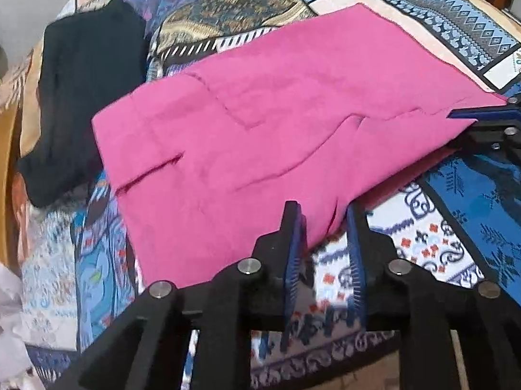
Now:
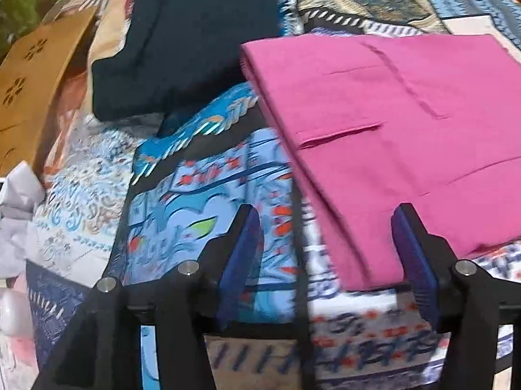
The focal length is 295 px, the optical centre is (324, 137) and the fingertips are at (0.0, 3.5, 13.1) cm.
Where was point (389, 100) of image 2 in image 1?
[201, 125]
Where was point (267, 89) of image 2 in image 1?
[101, 153]
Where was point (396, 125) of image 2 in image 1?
[203, 148]
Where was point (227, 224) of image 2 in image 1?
[106, 271]
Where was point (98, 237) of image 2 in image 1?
[65, 306]
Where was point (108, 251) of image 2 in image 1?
[75, 315]
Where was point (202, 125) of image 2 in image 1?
[95, 191]
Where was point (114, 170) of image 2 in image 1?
[60, 247]
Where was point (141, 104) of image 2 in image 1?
[63, 184]
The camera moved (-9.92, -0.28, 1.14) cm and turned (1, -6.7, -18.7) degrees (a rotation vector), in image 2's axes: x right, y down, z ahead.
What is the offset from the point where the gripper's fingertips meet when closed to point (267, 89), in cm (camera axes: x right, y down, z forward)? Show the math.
Same point in image 1: (101, 153)
Lens distortion: too large to triangulate
Depth by eye ≈ 17.0 cm
Right of the camera = (x − centre x) × depth / focal length = (267 − 324) × 17.0 / 295 = -3.3 cm
Down from the camera = (y − centre y) × depth / focal length = (89 − 137) × 17.0 / 295 = -2.8 cm
Offset = (right, down, depth) − fingertips = (-3.3, -2.8, 17.0) − (0.0, 3.5, 13.1) = (-3.3, -6.3, 3.9) cm
Would the fingertips close on that exact spot? no
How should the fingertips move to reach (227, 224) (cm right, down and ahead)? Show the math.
Same point in image 1: (106, 271)
Lens distortion: too large to triangulate
Depth by eye ≈ 14.8 cm
Right of the camera ≈ -5.2 cm
Down from the camera ≈ 4.7 cm
Offset = (right, down, depth) − fingertips = (-5.2, 4.7, 14.8) − (0.0, 3.5, 13.1) = (-5.2, 1.2, 1.7) cm
Would the fingertips close on that exact spot? no
